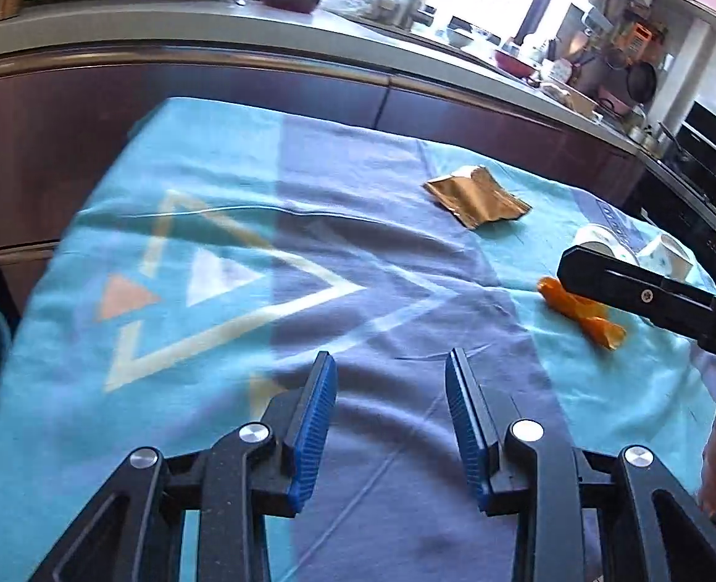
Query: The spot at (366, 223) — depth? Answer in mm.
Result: 269 millimetres
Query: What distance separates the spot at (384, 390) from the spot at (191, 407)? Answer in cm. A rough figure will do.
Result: 9 centimetres
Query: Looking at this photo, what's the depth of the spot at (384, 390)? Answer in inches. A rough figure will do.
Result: 7 inches
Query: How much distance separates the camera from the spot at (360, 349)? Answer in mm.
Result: 193 millimetres
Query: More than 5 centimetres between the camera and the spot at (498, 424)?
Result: yes
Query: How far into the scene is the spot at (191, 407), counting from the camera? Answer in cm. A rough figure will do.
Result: 14 centimetres
